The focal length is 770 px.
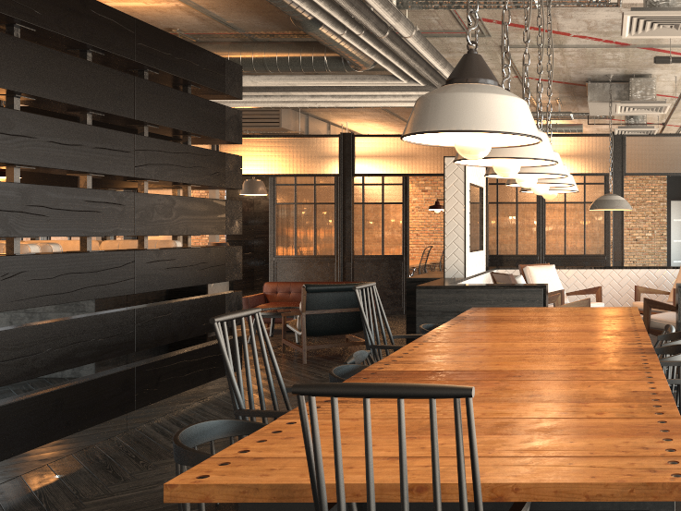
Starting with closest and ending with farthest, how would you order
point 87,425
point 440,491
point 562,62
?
point 440,491 < point 87,425 < point 562,62

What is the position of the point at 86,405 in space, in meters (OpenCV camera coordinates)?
(-1.42, 0.89, 5.43)

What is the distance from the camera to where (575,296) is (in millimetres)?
9995

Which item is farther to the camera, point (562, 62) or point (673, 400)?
point (562, 62)

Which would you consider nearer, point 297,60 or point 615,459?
point 615,459

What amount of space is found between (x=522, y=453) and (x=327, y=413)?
0.74 metres

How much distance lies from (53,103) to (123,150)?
556mm

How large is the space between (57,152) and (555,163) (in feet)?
11.1

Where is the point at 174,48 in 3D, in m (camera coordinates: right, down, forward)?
(-1.13, -1.50, 6.24)

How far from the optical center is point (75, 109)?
17.9 feet

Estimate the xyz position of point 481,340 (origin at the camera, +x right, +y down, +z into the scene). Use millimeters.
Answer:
(660, 416, 3731)

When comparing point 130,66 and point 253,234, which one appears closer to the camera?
point 130,66

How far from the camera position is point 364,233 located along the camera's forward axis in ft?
42.0

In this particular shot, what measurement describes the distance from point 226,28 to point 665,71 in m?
4.41

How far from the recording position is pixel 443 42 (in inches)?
287

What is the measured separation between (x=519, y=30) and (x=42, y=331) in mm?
4196

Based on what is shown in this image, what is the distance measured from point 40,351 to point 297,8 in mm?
2559

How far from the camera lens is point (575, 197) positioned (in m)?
11.7

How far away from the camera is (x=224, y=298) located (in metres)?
6.98

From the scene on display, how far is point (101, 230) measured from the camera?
552cm

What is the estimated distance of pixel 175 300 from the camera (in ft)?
21.0

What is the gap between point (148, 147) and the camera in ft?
19.6

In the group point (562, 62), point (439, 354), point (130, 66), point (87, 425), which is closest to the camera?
point (439, 354)
